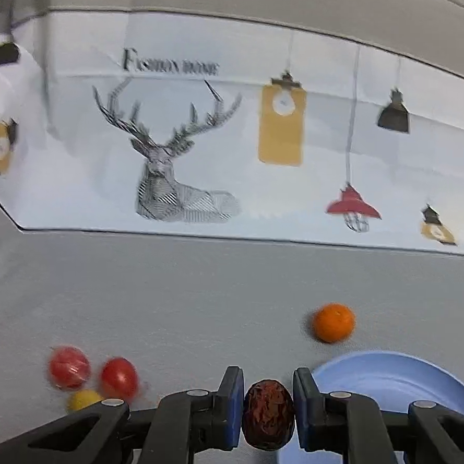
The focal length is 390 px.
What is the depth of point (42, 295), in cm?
31.1
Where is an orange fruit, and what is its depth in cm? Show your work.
Pixel: (332, 323)
Endpoints: (312, 323), (355, 323)
Size in pixels = 355 − 312 = 43 px
Actual size ≈ 3.9 cm
Distance = focal length × actual size ÷ size in pixels = 390 × 3.9 ÷ 43 = 35.4 cm
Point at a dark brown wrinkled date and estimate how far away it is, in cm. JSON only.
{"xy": [269, 403], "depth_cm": 13.1}
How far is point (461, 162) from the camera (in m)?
0.560
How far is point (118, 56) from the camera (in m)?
0.403
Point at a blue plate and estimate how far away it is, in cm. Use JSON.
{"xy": [396, 380], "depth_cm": 31.8}
